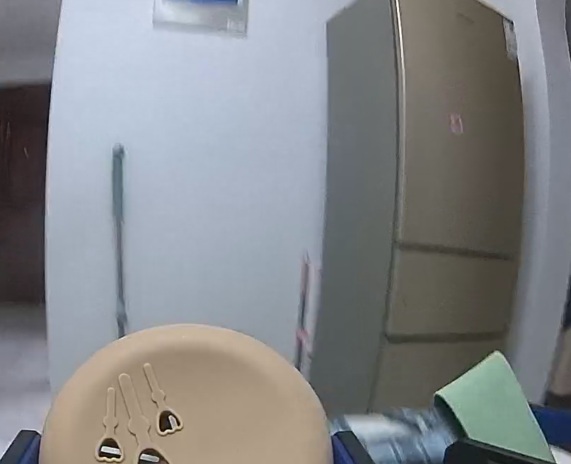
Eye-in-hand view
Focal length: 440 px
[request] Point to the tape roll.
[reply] I'd need a view that shows the tape roll, and this one doesn't.
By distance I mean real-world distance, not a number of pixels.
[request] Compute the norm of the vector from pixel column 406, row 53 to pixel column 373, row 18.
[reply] 0.21 m
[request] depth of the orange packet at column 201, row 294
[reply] I can't tell, because I don't see any orange packet.
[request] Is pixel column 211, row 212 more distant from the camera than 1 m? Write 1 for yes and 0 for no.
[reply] 1
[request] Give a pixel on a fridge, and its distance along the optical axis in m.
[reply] column 424, row 196, 1.14 m
